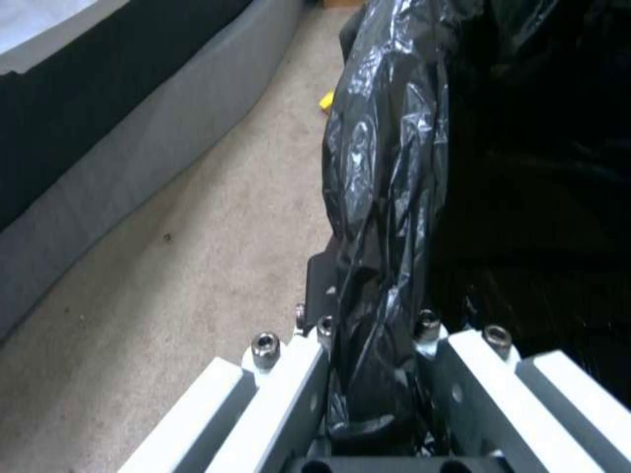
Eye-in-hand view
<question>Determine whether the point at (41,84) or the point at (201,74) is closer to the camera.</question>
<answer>The point at (41,84).</answer>
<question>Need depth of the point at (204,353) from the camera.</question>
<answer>0.513 m.</answer>
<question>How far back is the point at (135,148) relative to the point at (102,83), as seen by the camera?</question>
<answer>0.135 m.</answer>
